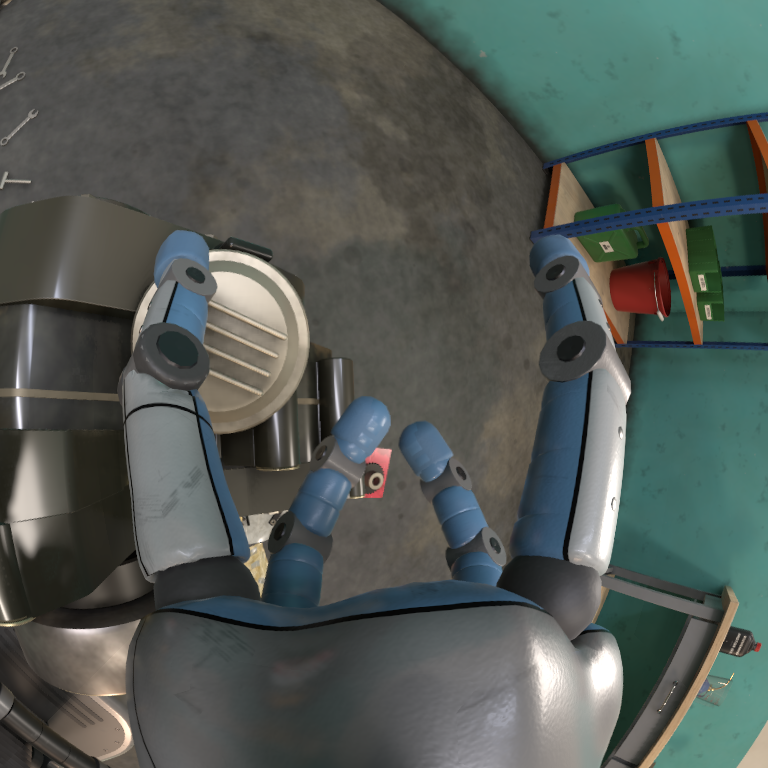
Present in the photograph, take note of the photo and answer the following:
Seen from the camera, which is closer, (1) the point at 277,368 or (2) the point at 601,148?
(1) the point at 277,368

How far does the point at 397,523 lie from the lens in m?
0.93

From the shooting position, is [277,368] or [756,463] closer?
[277,368]

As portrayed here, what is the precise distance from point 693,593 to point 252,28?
266.4 centimetres

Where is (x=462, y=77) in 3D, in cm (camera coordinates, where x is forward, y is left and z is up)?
(101.1, -28.8, 112.4)

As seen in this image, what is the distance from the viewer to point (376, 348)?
0.86 metres

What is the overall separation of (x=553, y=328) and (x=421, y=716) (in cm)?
7.0

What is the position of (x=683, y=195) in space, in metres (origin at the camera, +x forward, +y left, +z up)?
(1.051, -1.258, 0.792)

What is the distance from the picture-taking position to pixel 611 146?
1023mm

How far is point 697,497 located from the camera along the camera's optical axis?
1360 millimetres

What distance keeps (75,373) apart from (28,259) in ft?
0.17

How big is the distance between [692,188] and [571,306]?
1722mm

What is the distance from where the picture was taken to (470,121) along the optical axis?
103.3 cm

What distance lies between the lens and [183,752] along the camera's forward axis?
0.066 feet

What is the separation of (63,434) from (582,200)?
176.4cm

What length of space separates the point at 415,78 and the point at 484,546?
128.5 centimetres

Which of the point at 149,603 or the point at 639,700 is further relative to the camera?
the point at 639,700

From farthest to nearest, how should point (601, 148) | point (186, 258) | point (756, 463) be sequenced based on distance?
1. point (756, 463)
2. point (601, 148)
3. point (186, 258)

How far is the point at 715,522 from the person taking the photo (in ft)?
4.03

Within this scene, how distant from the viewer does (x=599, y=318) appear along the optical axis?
0.07 m

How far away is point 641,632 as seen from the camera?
4.177 ft

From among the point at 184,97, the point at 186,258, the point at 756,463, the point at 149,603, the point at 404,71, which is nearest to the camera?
the point at 186,258

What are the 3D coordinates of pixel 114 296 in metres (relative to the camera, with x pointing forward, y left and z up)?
(0.118, 0.108, 0.035)
